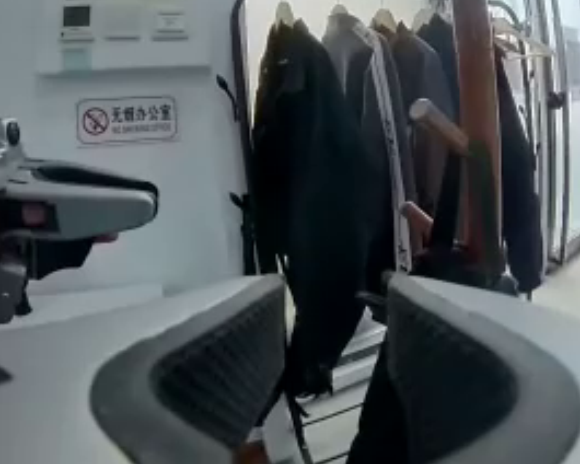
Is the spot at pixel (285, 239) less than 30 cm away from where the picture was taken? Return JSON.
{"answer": false}

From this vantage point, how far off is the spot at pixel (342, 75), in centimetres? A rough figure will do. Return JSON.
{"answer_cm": 67}

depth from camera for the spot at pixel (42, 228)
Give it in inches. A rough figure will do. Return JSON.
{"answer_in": 8}

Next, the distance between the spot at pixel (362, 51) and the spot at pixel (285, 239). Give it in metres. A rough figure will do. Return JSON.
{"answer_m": 0.48}

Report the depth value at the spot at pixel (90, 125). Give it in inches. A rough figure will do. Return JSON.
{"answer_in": 29}

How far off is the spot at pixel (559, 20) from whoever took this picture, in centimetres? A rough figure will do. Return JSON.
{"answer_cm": 131}

